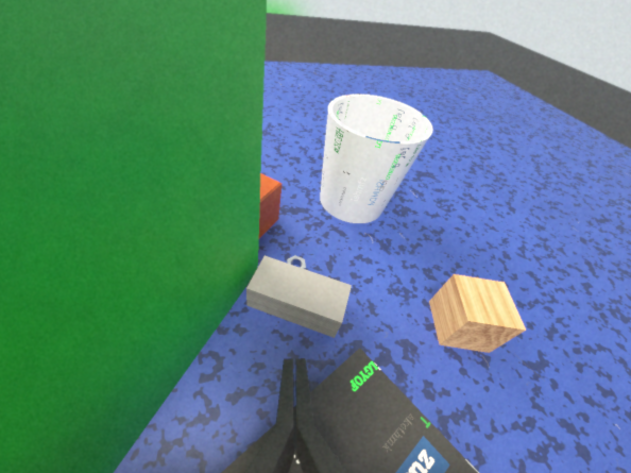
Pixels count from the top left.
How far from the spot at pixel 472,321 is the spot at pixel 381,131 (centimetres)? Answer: 17.2 centimetres
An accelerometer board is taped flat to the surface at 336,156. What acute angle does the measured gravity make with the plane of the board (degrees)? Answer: 6°
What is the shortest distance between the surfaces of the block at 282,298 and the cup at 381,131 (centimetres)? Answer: 7.9 centimetres
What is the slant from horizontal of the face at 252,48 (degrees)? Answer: 90°
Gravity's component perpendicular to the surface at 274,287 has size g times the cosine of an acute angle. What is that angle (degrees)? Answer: 0°
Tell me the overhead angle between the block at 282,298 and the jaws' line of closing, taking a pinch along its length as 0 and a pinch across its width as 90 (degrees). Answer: 19°
